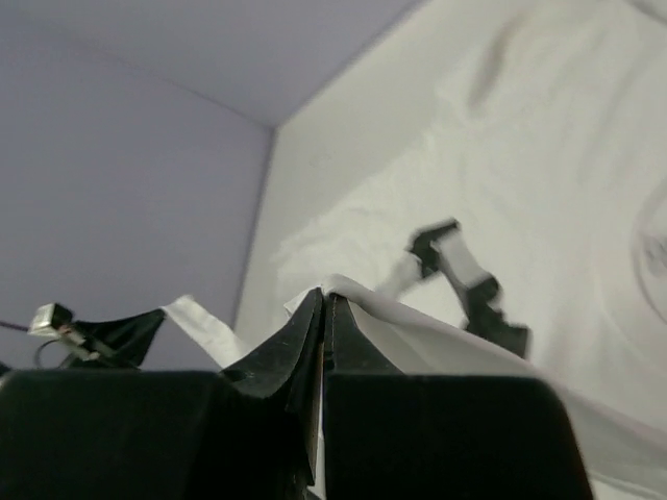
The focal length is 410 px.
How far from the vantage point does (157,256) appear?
0.863 meters

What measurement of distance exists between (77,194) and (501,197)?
788 mm

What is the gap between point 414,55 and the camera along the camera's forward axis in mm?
564

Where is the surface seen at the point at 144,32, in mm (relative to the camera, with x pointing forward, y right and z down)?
(772, -377, -410)

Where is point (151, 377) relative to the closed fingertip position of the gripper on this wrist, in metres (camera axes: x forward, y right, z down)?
(-0.115, -0.010, -0.008)

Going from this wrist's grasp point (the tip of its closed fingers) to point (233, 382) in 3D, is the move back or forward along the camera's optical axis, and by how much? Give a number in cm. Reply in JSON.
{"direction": "back", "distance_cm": 8.2}

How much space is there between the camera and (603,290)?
0.929 feet

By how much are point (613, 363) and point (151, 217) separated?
33.38 inches

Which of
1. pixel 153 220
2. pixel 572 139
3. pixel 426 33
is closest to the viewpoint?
pixel 572 139

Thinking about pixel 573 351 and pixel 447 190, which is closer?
pixel 573 351

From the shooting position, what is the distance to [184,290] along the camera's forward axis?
0.883 metres

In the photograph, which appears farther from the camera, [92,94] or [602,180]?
[92,94]

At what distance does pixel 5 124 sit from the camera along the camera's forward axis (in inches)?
29.45

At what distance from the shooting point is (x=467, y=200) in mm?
414

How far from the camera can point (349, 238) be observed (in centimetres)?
58.7

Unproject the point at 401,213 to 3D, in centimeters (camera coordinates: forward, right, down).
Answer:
(50.0, 7.3, -4.2)

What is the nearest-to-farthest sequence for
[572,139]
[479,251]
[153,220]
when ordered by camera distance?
[572,139] → [479,251] → [153,220]

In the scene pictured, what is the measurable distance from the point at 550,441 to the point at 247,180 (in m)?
1.017

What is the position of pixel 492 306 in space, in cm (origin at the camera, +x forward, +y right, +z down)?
(35.6, 13.1, 5.1)

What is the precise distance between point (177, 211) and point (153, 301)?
200 mm

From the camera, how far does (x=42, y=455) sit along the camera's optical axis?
0.030 metres

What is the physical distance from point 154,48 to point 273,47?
0.252 metres

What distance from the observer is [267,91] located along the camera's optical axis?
905mm

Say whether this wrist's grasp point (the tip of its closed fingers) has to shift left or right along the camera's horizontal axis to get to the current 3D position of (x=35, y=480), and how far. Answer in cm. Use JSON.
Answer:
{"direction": "left", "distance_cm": 1.6}

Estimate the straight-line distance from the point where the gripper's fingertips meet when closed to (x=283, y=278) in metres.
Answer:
0.605

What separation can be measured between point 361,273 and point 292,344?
17.72 inches

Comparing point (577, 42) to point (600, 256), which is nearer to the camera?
point (600, 256)
